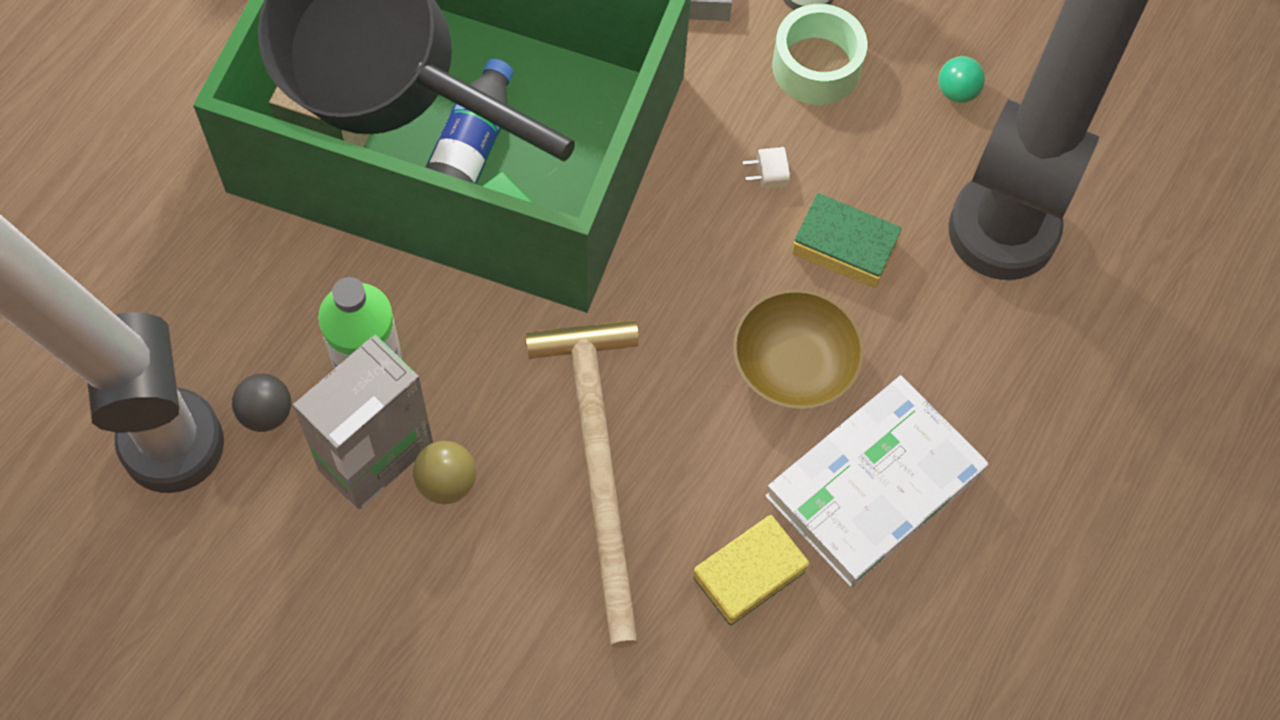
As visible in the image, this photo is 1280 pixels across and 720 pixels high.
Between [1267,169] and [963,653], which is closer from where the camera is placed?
[963,653]

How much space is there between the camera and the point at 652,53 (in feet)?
5.76

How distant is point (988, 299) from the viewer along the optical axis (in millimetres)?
1846

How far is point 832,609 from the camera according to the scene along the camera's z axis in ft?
5.61

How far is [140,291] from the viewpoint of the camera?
5.988 ft

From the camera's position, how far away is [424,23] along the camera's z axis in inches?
70.62

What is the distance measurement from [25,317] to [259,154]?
413 mm

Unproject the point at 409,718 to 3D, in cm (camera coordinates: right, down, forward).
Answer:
(-21.2, 32.9, 165.8)

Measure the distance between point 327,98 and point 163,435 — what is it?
379 mm

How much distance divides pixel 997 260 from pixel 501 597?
1.974 ft

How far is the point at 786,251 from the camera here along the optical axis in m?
1.86

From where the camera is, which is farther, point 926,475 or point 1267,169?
point 1267,169

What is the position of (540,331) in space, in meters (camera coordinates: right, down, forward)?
(-0.099, -0.028, 1.794)

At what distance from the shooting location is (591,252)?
172.8 cm

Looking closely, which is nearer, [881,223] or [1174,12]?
[881,223]

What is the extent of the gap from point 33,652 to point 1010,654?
91.0cm

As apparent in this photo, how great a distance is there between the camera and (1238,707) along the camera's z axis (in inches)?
66.21
